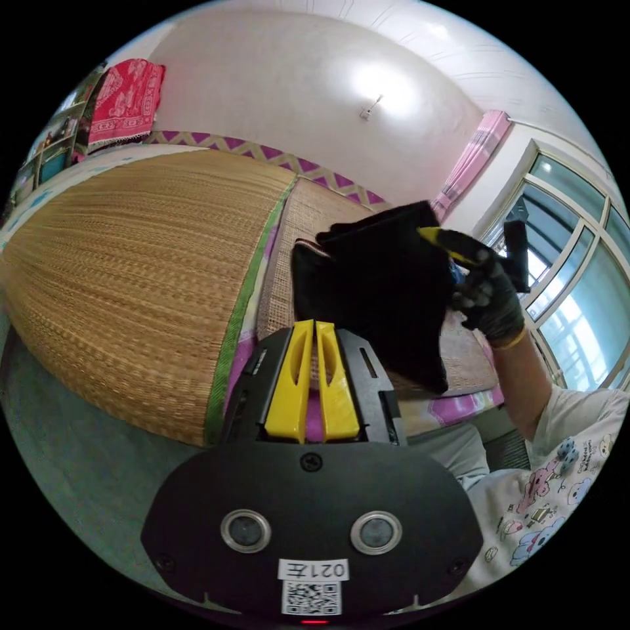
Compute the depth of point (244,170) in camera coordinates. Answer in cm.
Around 77 centimeters.
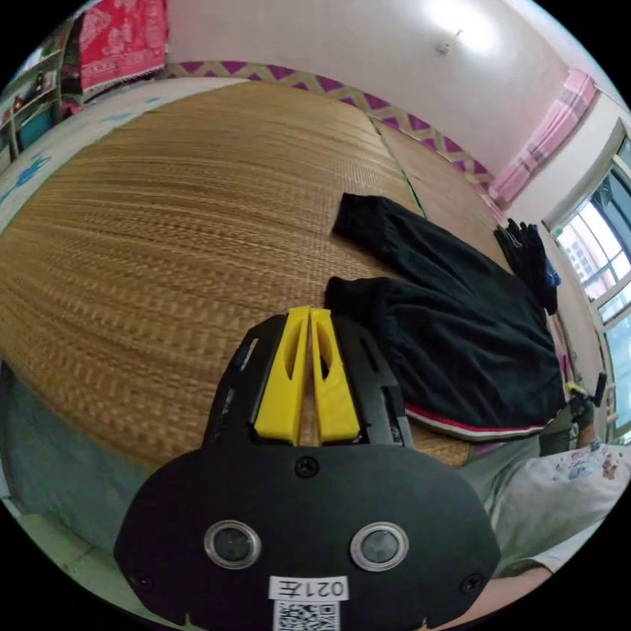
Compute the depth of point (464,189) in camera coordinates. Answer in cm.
Around 90 centimeters.
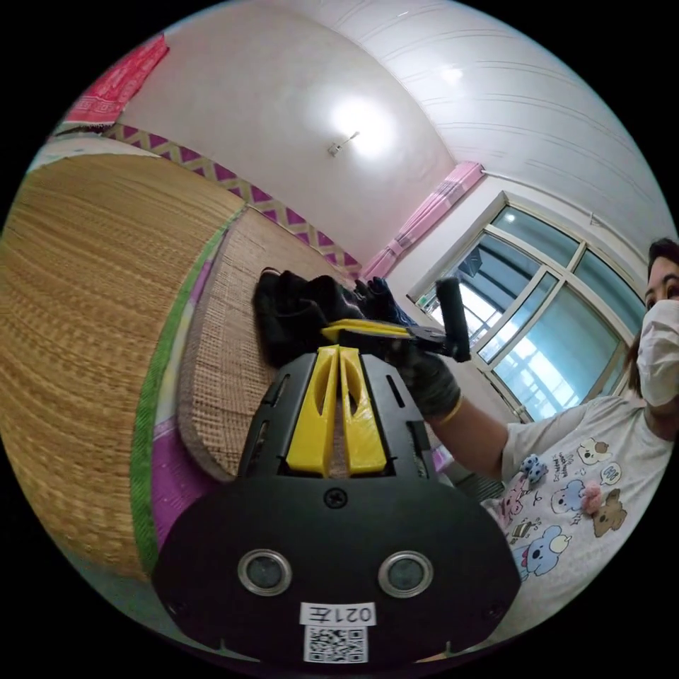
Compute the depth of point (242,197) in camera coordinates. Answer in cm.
Around 132 centimeters.
